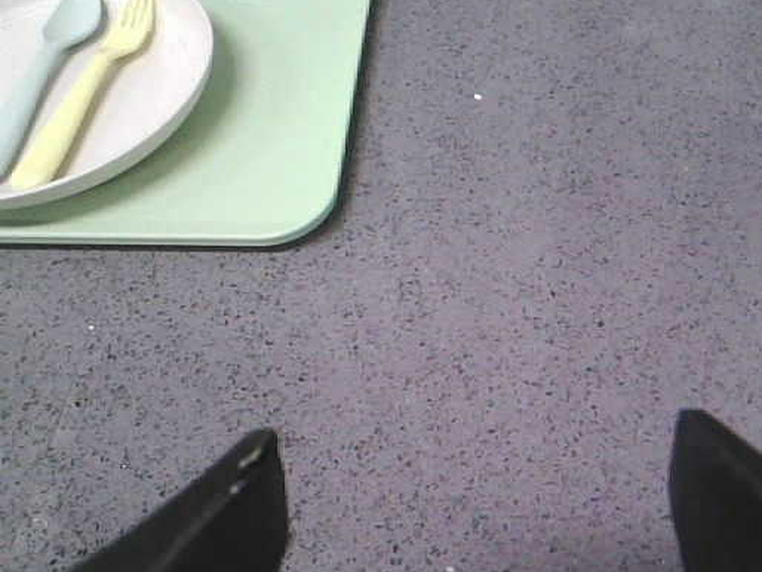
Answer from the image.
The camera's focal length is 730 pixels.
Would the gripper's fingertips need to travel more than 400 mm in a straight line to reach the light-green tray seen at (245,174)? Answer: No.
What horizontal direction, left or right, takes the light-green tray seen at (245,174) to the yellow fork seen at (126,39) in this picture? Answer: left
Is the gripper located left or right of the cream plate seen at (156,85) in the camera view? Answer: right
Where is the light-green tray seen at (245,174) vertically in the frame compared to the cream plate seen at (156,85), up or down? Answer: down
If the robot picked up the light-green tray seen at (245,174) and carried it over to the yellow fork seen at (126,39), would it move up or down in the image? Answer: up
